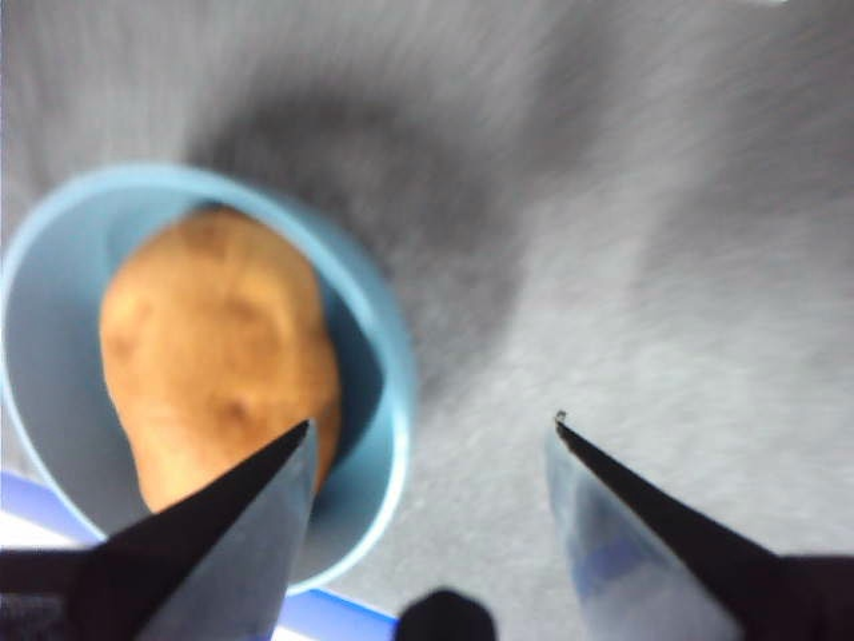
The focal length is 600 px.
<question>What distance is the blue bowl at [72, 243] from the camera at? I need it in inches. Just the number.</question>
<answer>6.4</answer>
<question>How much approach distance remains between the fingertips and the potato? I need it in inches. Just the number.</question>
<answer>1.3</answer>
<question>Sideways, where's the potato compared to the fingertips? I need it in inches. Just the number. Use signs: + is left.</question>
<answer>2.2</answer>
<question>Left/right offset of the blue bowl with respect to the end effector? I need it in inches. Just the number. Count left as positive.</question>
<answer>3.9</answer>
<question>How far above or below the gripper's pointing line is the potato in the wrist camera image? I need it in inches. Just the number. Use signs: + is up.</question>
<answer>0.4</answer>
<question>vertical offset of the blue bowl from the tool axis in the gripper frame? I need it in inches. Just the number. Use signs: + is up.</question>
<answer>1.3</answer>
